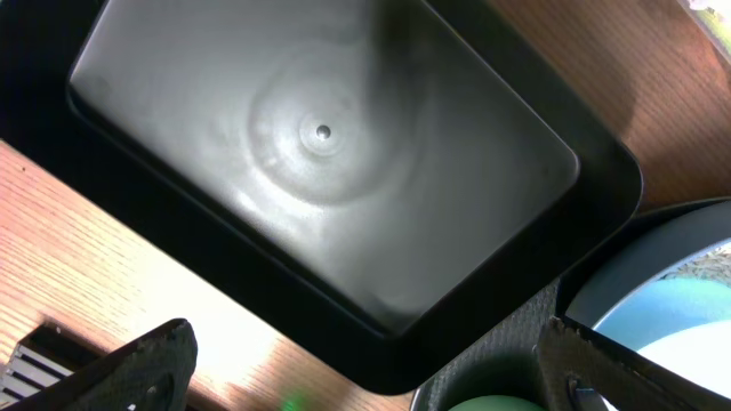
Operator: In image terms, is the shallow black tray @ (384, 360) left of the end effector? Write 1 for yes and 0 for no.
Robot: 0
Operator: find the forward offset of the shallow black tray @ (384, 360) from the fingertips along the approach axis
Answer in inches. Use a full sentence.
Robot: Along the gripper's pointing direction, the shallow black tray @ (384, 360) lies ahead of the fingertips by 4.0 in.
